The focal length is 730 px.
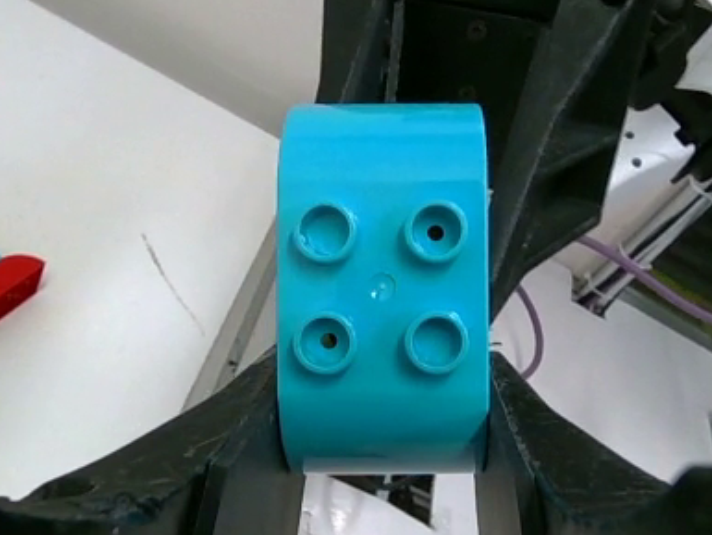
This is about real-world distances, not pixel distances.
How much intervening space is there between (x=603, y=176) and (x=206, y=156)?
0.536 metres

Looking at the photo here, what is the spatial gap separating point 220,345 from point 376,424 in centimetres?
45.1

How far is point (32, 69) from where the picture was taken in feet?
2.121

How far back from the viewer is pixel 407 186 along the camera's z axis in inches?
4.21

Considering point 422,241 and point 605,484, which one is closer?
point 605,484

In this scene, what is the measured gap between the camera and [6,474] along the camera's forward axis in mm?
413

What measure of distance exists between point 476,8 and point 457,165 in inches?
3.71

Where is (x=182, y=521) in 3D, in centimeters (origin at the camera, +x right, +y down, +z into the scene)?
(-1.7, 2.4, 7.1)

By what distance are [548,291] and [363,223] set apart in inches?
28.50

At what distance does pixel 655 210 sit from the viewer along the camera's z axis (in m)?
0.736

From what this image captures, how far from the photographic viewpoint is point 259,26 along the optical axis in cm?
73.3

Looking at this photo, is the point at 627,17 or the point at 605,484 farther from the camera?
the point at 627,17

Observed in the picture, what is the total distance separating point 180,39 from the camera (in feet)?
2.487

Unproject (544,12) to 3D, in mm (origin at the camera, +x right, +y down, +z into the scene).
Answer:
(47, -63, 177)

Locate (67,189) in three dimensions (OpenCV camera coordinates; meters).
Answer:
(-0.218, -0.059, 0.573)

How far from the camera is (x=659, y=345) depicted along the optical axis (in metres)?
0.834

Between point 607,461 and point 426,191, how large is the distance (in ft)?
0.150

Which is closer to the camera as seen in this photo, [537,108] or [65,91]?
[537,108]

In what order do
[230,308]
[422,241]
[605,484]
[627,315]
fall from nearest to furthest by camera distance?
[605,484], [422,241], [230,308], [627,315]

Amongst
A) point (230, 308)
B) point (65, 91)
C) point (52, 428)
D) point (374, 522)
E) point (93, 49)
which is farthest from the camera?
point (93, 49)

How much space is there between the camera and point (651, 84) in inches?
11.82

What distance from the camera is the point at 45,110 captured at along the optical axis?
62.1 cm

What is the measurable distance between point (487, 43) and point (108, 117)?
532 mm
